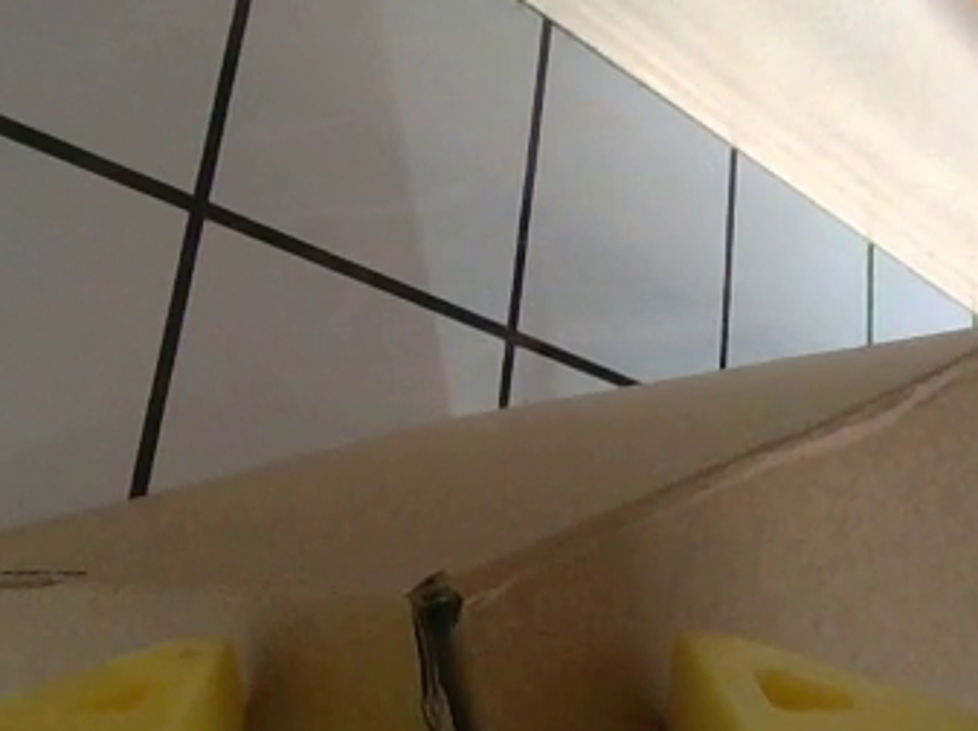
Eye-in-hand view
In the plane perpendicular to the gripper's axis, the tool must move to align with the cardboard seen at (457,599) by 0.1 centimetres right and 1.5 centimetres up.
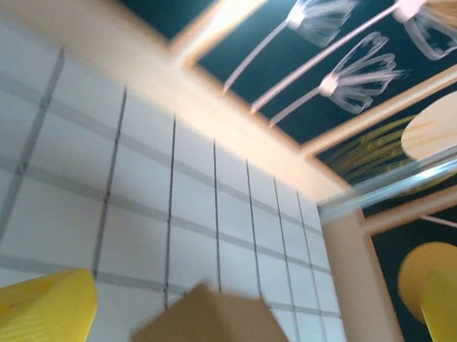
In the plane perpendicular to the gripper's axis, the tool must move to align with the box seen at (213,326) by 2.2 centimetres left and 7.9 centimetres down.
